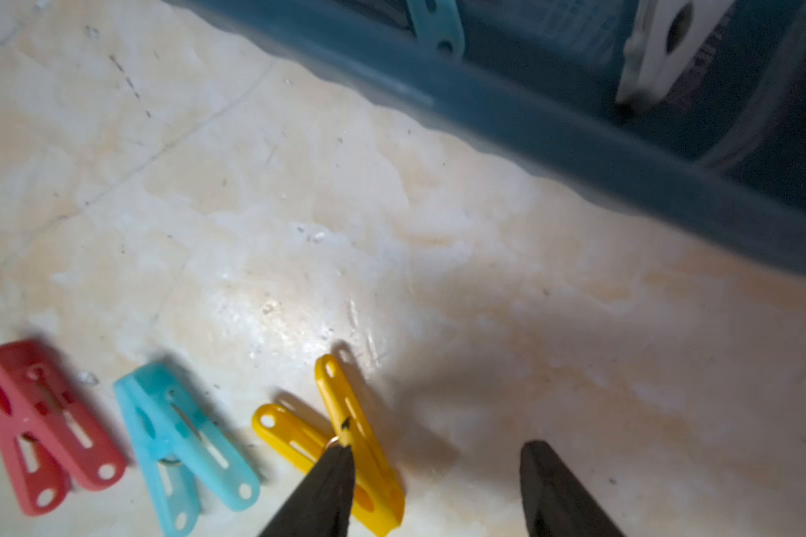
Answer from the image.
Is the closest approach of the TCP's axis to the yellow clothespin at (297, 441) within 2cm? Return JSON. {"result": false}
